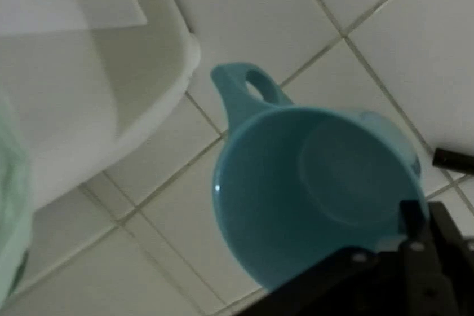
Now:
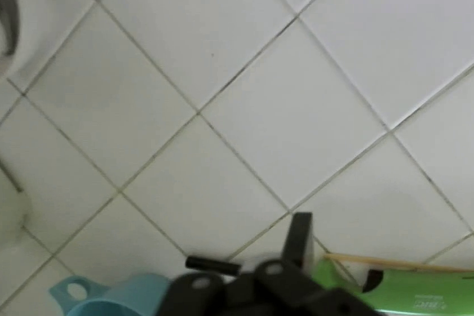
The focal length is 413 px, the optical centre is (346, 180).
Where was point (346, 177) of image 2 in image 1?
out of view
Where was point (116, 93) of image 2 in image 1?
out of view
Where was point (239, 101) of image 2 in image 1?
out of view
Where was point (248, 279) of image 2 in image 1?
on the gripper
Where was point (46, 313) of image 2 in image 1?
[198, 218]
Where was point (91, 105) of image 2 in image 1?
out of view
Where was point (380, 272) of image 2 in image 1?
out of view
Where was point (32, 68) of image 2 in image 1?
out of view
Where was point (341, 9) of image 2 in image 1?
out of view
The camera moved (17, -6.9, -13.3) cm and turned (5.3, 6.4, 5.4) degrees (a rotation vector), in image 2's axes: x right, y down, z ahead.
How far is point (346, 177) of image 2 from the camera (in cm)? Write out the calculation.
Match in image 1: out of view, so can't triangulate
Depth ≈ 34.0 cm
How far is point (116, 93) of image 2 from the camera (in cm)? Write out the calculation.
Match in image 1: out of view, so can't triangulate
Depth ≈ 34.1 cm
